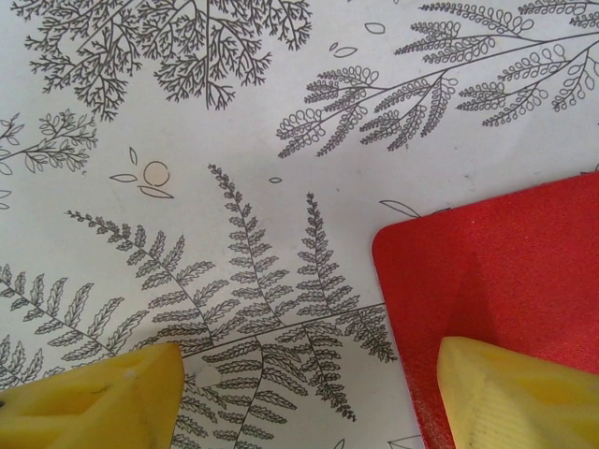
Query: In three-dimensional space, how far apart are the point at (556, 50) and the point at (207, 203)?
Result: It's about 4.0in.
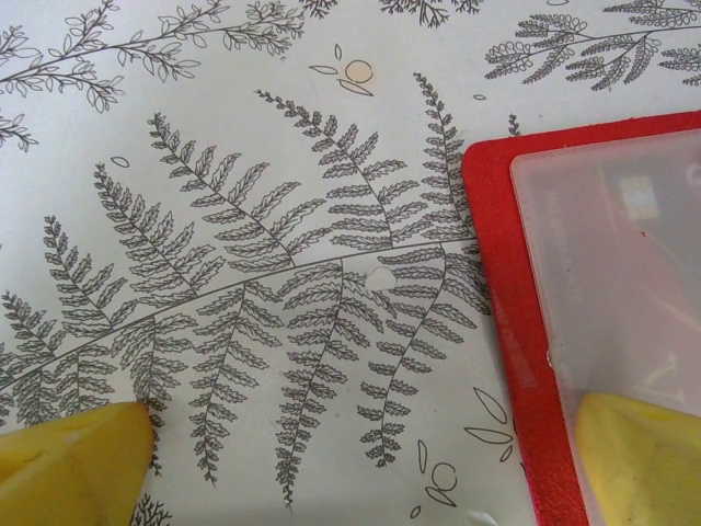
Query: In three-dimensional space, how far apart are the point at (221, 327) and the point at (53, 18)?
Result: It's about 4.0in.
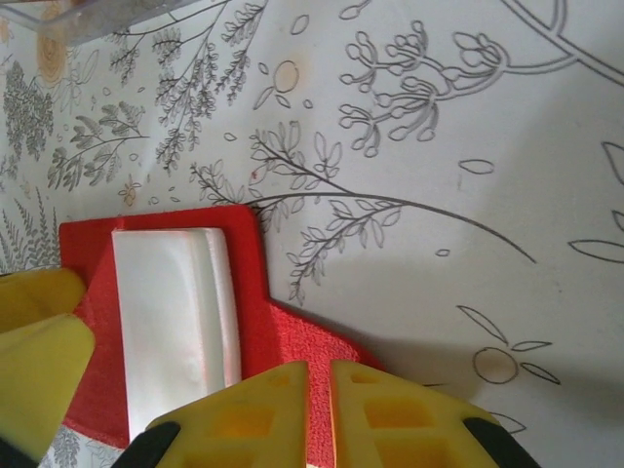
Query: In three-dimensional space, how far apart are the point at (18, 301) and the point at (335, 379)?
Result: It's about 6.9in.
